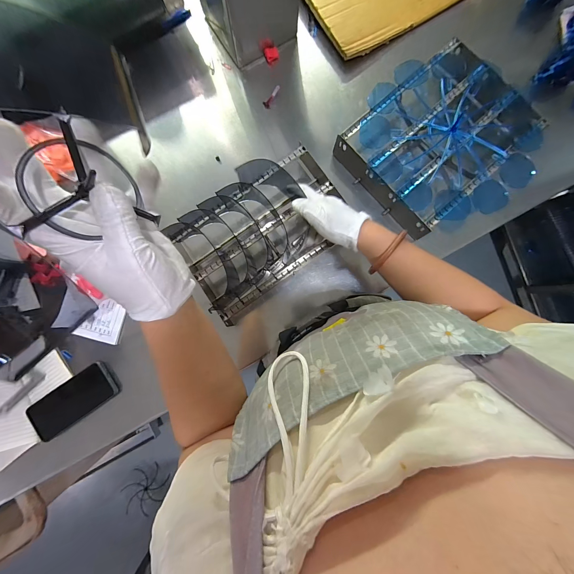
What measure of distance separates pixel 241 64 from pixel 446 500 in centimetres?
76.5

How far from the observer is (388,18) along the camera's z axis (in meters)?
0.575

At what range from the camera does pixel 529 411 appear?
166 mm

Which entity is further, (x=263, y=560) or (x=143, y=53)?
(x=143, y=53)

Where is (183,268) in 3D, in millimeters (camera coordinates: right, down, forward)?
(-98, -17, 250)

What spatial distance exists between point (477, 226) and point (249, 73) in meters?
0.588

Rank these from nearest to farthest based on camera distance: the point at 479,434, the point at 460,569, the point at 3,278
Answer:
1. the point at 460,569
2. the point at 479,434
3. the point at 3,278

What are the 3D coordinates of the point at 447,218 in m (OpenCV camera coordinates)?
(0.323, -0.137, 0.529)

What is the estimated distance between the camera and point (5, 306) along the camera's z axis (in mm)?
517

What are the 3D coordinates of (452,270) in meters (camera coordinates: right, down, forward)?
(0.223, -0.022, 0.355)

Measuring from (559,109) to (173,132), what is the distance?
896 millimetres

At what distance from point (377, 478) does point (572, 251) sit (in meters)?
1.491

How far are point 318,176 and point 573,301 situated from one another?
1.401 meters

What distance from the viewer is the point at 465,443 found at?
0.554ft

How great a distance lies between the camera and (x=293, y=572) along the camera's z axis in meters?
0.154

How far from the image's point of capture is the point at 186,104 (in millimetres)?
586

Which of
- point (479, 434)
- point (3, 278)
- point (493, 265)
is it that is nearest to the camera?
point (479, 434)

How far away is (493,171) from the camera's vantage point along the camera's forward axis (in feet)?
1.580

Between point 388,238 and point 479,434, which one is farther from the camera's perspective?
point 388,238

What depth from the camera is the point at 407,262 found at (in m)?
0.354

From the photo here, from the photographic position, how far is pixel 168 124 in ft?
1.889

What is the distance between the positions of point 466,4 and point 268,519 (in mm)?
966

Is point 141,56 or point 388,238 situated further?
point 141,56
